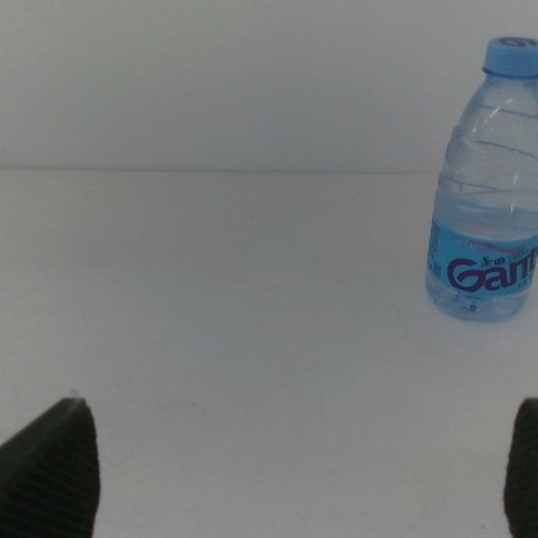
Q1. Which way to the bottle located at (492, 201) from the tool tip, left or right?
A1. Right

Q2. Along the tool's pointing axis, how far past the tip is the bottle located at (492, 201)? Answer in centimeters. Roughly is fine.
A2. Around 28 cm

